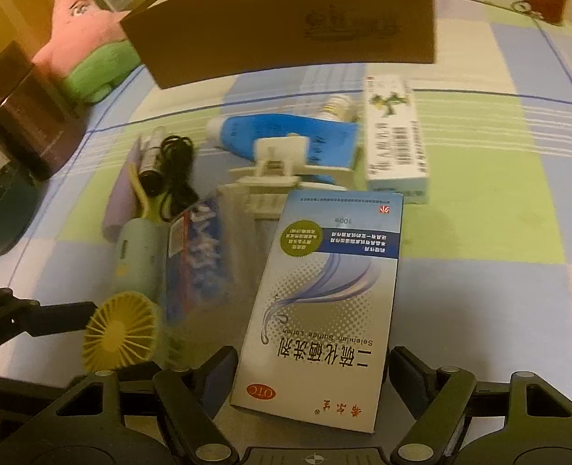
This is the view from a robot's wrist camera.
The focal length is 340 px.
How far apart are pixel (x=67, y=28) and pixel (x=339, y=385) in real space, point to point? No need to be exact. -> 589 mm.
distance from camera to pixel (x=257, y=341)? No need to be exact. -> 128 mm.
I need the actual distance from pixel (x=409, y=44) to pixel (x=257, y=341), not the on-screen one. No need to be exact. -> 303 mm.
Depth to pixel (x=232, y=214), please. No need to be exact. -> 202 mm.
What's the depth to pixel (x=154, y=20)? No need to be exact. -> 316 mm.
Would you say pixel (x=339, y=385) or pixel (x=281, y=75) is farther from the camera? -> Pixel (x=281, y=75).
